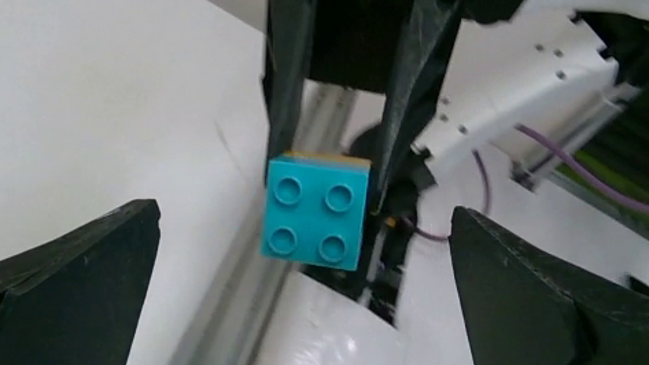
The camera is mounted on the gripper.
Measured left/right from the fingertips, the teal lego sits 0.5 centimetres to the right.
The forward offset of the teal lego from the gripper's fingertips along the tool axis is 1.3 centimetres.
